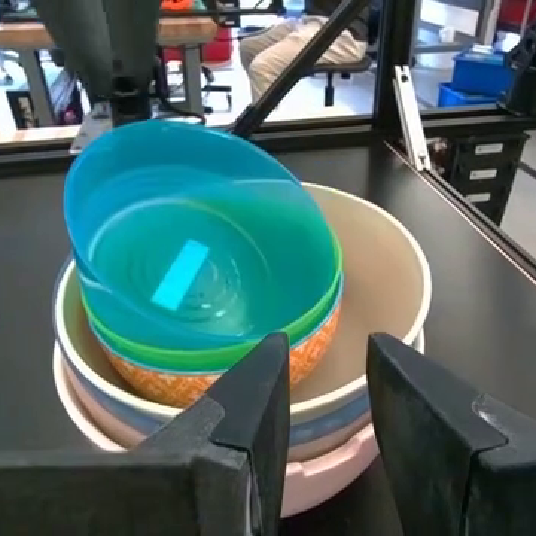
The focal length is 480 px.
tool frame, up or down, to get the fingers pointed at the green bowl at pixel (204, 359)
down
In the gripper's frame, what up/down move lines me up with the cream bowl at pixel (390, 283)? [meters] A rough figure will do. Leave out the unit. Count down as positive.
0.03
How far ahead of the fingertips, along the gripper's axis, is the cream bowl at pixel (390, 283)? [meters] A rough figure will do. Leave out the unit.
0.13
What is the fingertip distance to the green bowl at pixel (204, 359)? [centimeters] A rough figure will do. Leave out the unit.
8
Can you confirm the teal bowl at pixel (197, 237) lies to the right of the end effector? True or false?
False.
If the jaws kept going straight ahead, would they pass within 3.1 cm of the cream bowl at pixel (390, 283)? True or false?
False.
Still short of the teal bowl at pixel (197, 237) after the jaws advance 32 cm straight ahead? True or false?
False.
